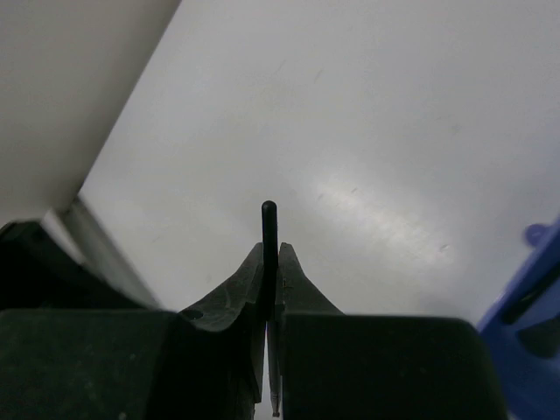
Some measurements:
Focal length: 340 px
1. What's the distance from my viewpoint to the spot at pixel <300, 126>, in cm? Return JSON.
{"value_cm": 42.5}
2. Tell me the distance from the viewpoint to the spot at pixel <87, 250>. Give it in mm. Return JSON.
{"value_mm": 616}
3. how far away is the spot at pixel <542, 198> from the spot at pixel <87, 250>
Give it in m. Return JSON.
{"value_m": 0.669}
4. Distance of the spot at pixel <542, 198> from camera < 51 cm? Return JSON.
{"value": true}
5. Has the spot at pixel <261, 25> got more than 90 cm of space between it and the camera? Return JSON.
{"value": false}
